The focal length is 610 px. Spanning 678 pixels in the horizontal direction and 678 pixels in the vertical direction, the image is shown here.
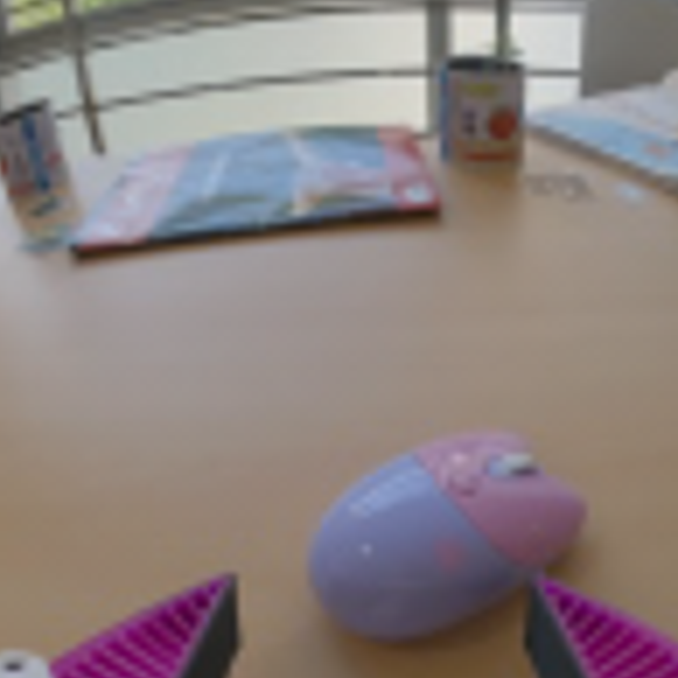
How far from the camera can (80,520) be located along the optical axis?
24.3 cm

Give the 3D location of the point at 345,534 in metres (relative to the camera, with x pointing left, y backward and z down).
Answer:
(-0.002, -0.191, 0.063)

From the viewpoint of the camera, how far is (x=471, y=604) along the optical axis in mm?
180

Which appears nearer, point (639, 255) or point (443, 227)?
point (639, 255)

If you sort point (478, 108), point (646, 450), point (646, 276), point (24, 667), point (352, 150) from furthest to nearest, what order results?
1. point (352, 150)
2. point (478, 108)
3. point (646, 276)
4. point (646, 450)
5. point (24, 667)

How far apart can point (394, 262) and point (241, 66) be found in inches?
63.98

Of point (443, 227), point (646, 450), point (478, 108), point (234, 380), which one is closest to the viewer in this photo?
point (646, 450)

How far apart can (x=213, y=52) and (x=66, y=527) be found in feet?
5.88

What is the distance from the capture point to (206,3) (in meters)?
1.65

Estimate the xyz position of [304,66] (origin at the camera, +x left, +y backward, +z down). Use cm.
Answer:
(11.7, -175.4, -83.9)

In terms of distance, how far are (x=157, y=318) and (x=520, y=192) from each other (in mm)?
280

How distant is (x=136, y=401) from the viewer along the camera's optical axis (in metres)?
0.30

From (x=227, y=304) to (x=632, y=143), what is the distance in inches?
15.50

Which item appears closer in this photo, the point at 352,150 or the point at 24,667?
the point at 24,667

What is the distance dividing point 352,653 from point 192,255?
29.4cm

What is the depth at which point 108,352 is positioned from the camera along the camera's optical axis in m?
0.33

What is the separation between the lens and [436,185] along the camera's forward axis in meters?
0.46

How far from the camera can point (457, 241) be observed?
394 mm

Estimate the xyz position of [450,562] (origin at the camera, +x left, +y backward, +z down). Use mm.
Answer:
(-34, -179, 69)

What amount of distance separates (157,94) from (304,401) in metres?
1.78

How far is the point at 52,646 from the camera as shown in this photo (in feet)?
0.64

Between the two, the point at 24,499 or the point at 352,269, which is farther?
the point at 352,269

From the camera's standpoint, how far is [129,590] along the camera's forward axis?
0.21 meters
